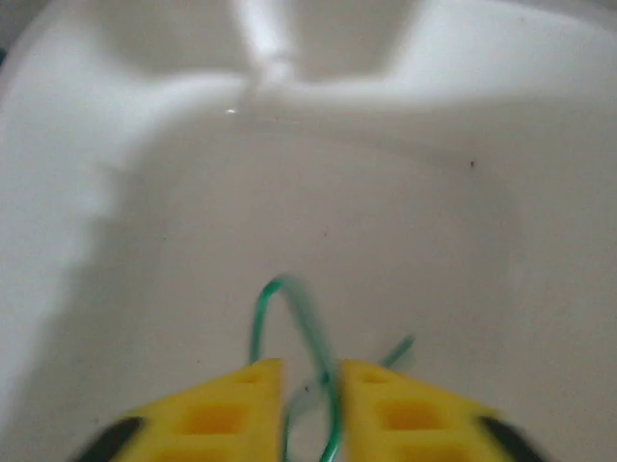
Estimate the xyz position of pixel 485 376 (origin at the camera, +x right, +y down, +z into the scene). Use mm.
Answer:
(60, 48, 128)

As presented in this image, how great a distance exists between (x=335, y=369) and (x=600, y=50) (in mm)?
114

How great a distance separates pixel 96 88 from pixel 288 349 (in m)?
0.098

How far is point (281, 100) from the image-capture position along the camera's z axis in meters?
0.127

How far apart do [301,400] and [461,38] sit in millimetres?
119

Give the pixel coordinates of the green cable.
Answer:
[278, 283]

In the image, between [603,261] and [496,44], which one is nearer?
[496,44]

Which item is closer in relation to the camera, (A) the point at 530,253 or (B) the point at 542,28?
(B) the point at 542,28

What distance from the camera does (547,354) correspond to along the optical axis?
0.125 meters

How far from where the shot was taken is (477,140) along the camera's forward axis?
0.125 metres

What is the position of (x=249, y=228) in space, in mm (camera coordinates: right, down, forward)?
(-21, -2, 136)

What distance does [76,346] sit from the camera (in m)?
0.120

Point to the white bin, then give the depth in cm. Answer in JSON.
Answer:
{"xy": [405, 192], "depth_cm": 13.6}

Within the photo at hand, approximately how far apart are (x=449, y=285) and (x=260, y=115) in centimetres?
8.9

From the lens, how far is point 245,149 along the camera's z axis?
0.447ft

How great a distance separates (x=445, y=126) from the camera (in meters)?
0.127

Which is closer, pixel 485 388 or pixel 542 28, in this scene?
pixel 542 28

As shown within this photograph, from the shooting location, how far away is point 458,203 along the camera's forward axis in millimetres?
134

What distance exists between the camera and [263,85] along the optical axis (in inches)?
4.66
